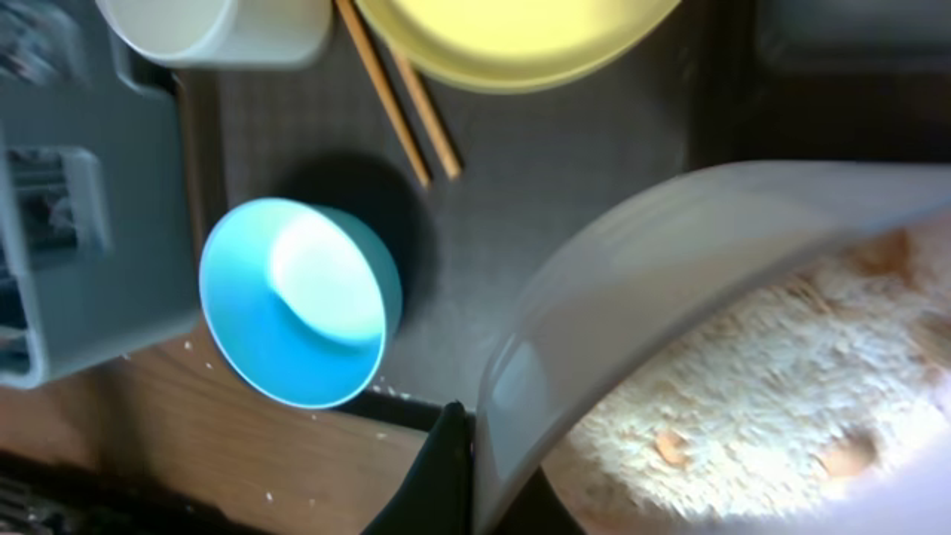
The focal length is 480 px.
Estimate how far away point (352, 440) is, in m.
0.33
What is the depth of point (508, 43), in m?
0.24
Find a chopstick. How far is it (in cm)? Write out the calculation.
Pixel: (407, 73)
Edges: (399, 52), (457, 178)
Apparent size = sqrt((457 - 399)**2 + (178 - 52)**2) = 139 px
Physical size ~ 7.2 cm
Distance from the camera = focal length * physical size / apparent size = 480 * 7.2 / 139 = 24.9 cm
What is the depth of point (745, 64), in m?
0.21
